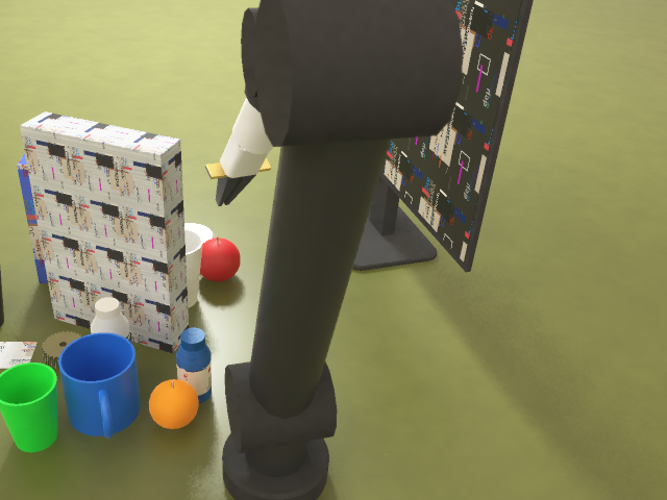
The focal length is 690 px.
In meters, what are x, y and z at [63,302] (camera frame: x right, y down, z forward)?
(-0.387, 0.075, 0.965)

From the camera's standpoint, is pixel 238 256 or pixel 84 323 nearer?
pixel 84 323

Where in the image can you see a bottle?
(195,363)

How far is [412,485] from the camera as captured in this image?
31.55 inches

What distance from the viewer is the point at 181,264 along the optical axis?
0.910 meters

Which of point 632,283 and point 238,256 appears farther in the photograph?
point 632,283

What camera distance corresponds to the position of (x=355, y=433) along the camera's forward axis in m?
0.859

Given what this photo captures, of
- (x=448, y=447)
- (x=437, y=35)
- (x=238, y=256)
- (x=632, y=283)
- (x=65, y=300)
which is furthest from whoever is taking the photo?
(x=632, y=283)

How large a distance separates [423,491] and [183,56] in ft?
5.225

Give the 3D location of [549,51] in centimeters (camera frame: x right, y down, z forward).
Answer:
(71.1, -65.5, 232.1)

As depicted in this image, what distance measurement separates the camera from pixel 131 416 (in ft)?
2.737

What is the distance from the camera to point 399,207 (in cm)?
133.2

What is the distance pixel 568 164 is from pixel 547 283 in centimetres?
50.9

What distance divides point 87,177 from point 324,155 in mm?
502

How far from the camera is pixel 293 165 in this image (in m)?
0.452

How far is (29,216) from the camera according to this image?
3.252ft

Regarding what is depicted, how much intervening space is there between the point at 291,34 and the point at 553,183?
122.9 cm

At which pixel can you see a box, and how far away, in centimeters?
(110, 223), 86.0 centimeters

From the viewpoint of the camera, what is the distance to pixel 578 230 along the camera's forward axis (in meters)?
1.331
